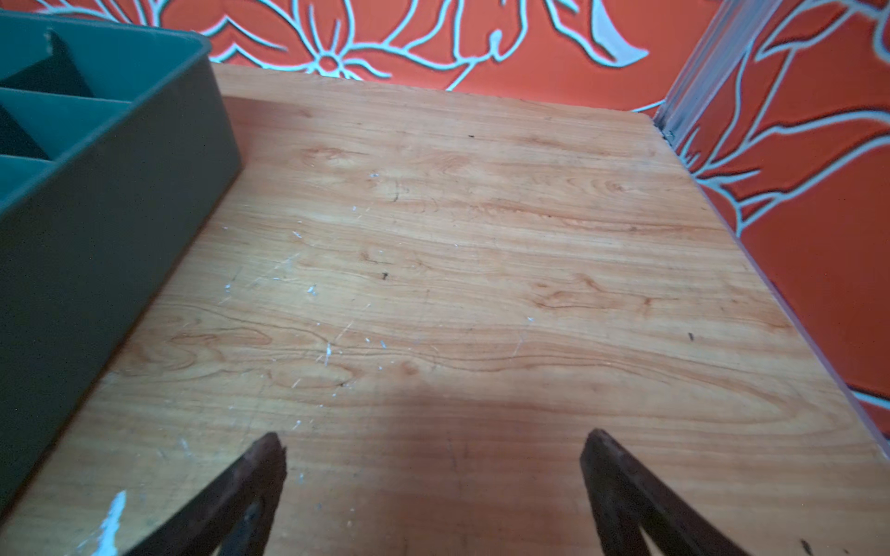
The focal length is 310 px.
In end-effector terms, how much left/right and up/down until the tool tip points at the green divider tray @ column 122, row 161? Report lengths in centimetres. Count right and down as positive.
(-15.6, -6.2)

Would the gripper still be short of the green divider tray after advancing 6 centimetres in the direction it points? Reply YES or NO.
YES

